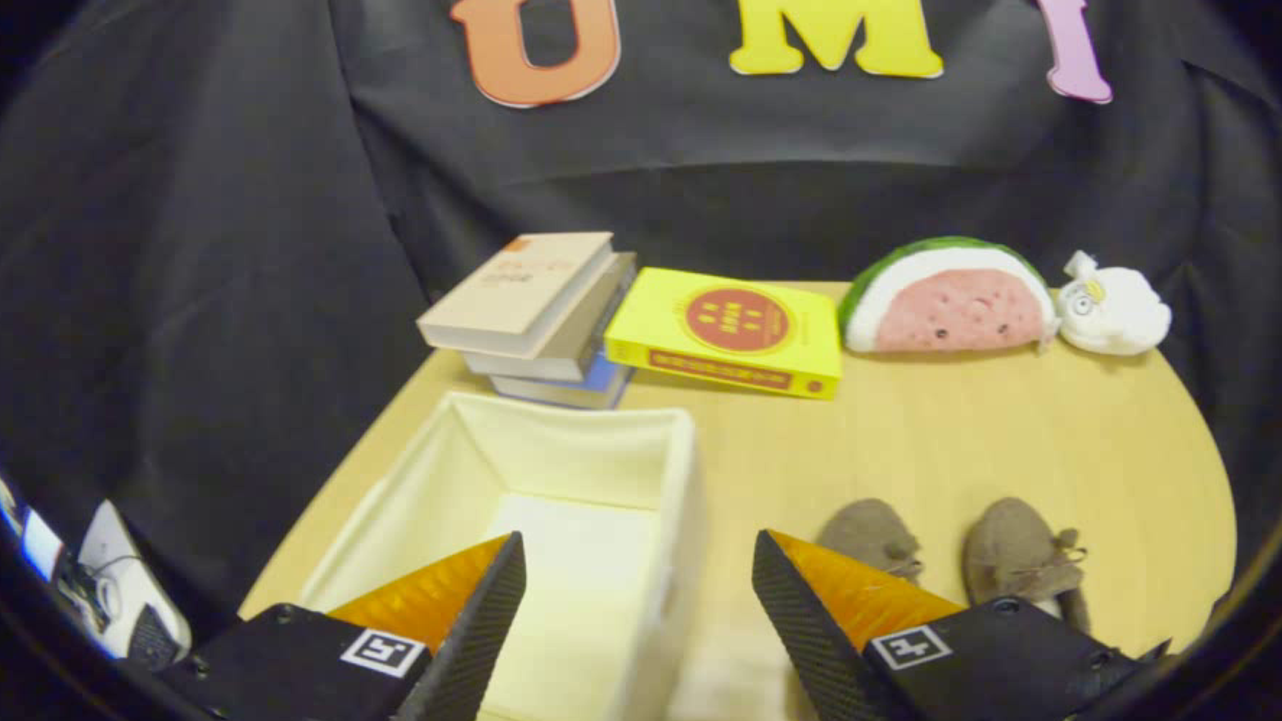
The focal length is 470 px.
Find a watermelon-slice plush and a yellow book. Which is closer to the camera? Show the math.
Watermelon-slice plush: pixel (947, 299), depth ≈ 47.1 cm
Yellow book: pixel (729, 330), depth ≈ 53.8 cm
Comparison: 47.1 < 53.8
Closer to the camera: watermelon-slice plush
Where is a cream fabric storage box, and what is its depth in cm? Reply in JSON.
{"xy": [638, 439], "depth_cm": 30.4}
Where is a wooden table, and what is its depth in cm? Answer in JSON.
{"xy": [956, 425], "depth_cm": 42.5}
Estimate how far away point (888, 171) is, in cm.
68.4
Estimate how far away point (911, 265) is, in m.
0.495
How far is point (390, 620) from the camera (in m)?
0.075
